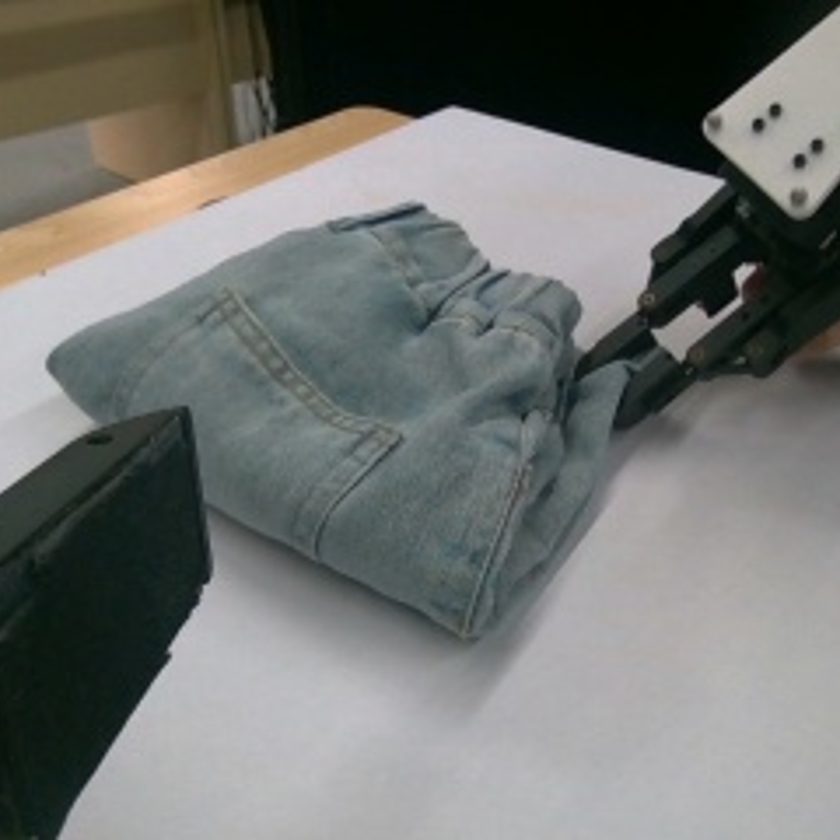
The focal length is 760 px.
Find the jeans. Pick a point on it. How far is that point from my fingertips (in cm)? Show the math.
Where the fingertips would meet: pixel (564, 433), depth: about 11.2 cm
Jeans: pixel (365, 358), depth: about 26.7 cm
Forward = object depth - fingertip depth = 26.7 - 11.2 = 15.5 cm
Right of the fingertips: about -5.6 cm
Down from the fingertips: about -2.4 cm
Straight-line distance = sqrt(forward^2 + right^2 + down^2) = sqrt(15.5^2 + (-5.6)^2 + (-2.4)^2) = 16.7 cm
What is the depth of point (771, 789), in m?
0.22
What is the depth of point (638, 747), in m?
0.22
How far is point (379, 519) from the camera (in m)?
0.23
